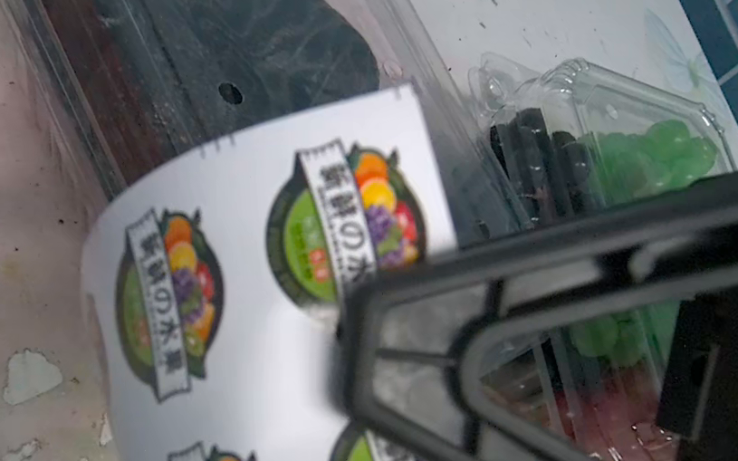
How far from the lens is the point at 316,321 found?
0.065 m

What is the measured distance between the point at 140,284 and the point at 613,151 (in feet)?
0.966

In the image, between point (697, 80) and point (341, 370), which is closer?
point (341, 370)

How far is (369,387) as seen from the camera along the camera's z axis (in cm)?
6.1

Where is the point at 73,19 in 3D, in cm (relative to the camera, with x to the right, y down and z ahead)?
(-9.0, -5.8, 18.7)

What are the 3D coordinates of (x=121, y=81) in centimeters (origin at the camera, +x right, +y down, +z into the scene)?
(-7.2, -3.9, 17.6)

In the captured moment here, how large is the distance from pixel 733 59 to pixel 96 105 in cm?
65.4

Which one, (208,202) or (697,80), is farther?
(697,80)

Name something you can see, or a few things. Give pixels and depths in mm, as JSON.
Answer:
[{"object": "white sticker sheet", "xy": [253, 385], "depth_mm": 62}, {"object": "black-fruit box", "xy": [253, 27], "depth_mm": 211}]

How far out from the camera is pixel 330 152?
7.1cm

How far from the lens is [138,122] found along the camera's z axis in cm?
17.5

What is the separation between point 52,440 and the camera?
0.189 m

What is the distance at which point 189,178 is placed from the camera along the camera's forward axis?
0.227ft

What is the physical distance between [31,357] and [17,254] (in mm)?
38

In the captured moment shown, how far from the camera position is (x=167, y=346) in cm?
6.5

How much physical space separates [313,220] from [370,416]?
0.069 ft

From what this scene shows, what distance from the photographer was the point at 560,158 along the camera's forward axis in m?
0.299

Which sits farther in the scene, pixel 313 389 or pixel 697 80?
pixel 697 80
